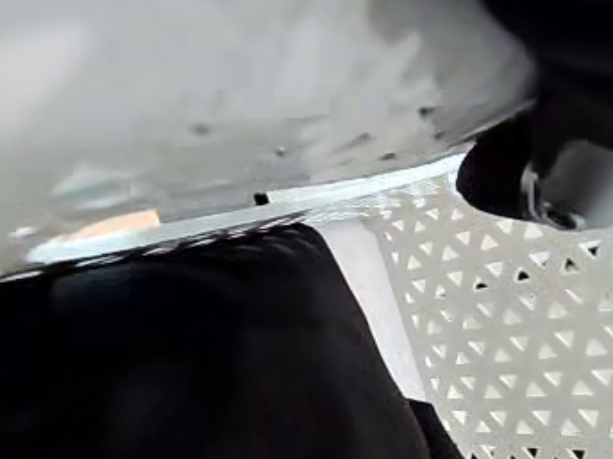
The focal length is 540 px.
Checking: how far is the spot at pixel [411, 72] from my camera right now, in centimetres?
Depth: 6.8 cm.

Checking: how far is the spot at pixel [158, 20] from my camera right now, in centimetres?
Depth: 4.9 cm.

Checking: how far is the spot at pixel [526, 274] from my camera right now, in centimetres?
Depth: 19.8 cm.

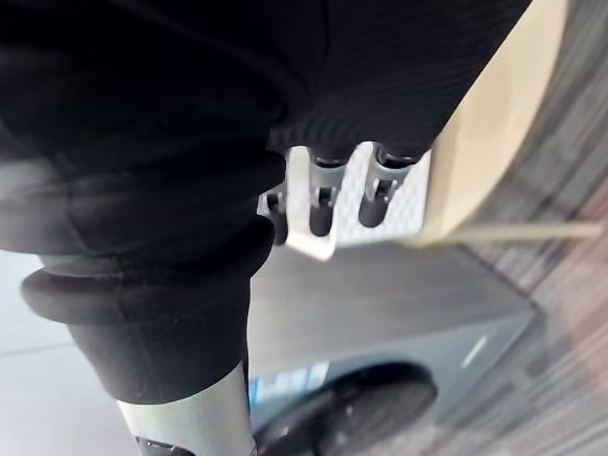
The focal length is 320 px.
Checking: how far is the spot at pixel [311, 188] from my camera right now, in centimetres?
Depth: 15.7 cm.

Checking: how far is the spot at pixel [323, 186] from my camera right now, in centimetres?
Depth: 15.3 cm.

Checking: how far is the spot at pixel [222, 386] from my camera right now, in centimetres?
Depth: 7.4 cm.

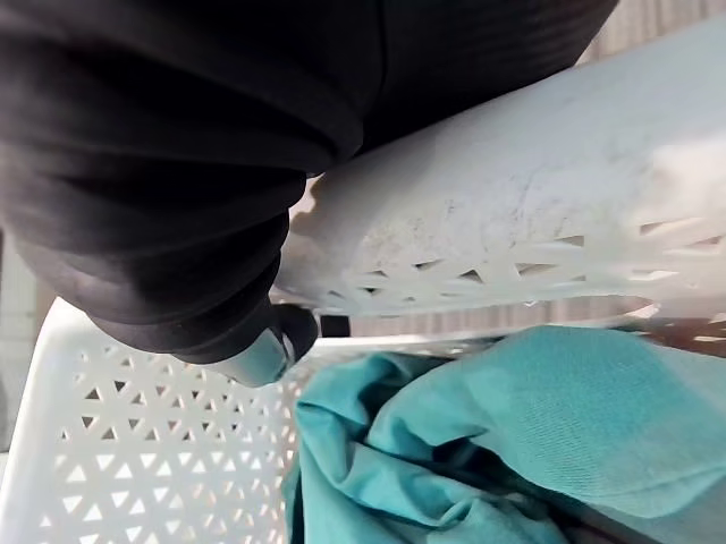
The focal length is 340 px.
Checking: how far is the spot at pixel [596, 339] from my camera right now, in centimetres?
Depth: 8.5 cm.

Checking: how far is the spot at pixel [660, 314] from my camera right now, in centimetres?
Depth: 8.9 cm.

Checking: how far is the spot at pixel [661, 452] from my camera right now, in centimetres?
Depth: 7.6 cm.

